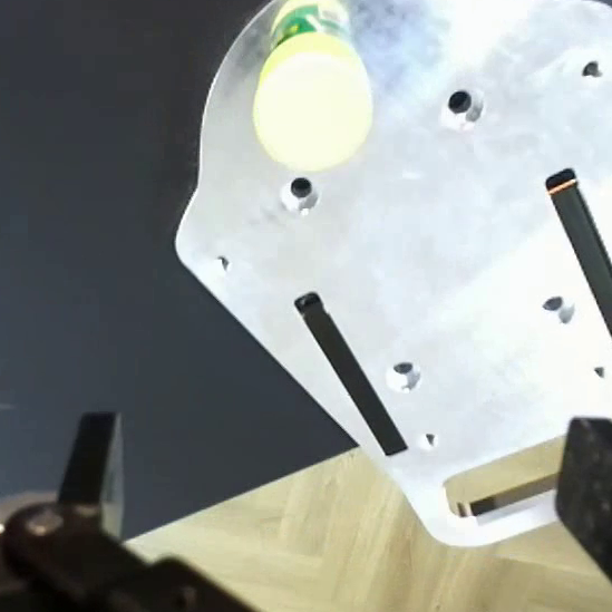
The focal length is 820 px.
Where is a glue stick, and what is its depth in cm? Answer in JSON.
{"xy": [314, 109], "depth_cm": 20.8}
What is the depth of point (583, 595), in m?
1.505
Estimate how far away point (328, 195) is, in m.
0.342
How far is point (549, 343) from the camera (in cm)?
36.5
